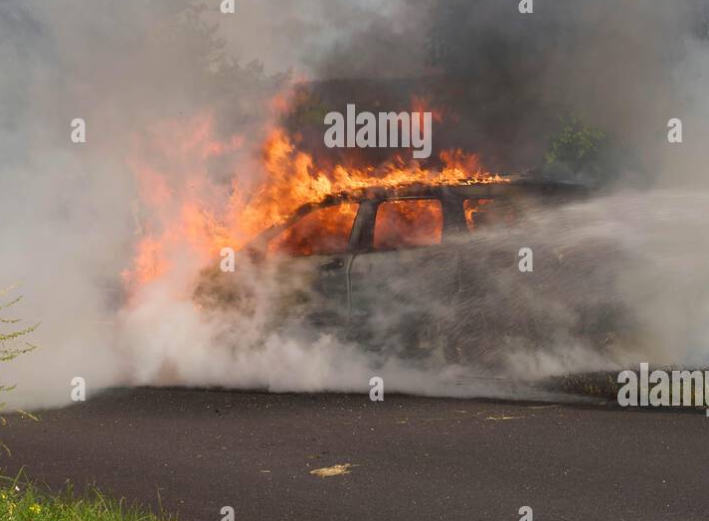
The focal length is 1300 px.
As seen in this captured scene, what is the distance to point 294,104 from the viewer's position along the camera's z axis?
13757mm

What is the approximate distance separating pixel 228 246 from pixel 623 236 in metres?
3.76

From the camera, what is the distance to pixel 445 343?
11.3 m

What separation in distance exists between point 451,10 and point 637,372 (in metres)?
5.99

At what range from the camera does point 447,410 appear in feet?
34.6

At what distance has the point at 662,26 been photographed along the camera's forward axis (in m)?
14.8

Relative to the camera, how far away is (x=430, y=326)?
1128 cm

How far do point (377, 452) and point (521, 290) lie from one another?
2767 millimetres

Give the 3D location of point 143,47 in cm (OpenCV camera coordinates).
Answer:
(-250, -253, 1531)

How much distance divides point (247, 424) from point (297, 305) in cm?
163

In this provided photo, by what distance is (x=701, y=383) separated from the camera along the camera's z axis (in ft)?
35.1

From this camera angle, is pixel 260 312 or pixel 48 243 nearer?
pixel 260 312

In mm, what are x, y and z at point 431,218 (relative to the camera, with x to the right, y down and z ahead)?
(685, -378, 11606)

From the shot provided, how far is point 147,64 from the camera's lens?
15118 mm

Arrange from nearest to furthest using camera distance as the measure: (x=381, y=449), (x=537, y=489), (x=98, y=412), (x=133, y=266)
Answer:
(x=537, y=489)
(x=381, y=449)
(x=98, y=412)
(x=133, y=266)

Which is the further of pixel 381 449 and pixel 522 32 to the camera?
pixel 522 32

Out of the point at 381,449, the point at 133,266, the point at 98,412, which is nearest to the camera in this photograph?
the point at 381,449

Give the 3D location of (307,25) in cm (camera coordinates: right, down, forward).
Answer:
(-57, -288, 1579)

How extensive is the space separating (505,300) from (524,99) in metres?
4.50

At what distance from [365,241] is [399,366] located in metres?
1.15

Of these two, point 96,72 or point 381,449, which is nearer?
point 381,449

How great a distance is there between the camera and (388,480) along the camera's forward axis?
8.00 meters

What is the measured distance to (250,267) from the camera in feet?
38.8
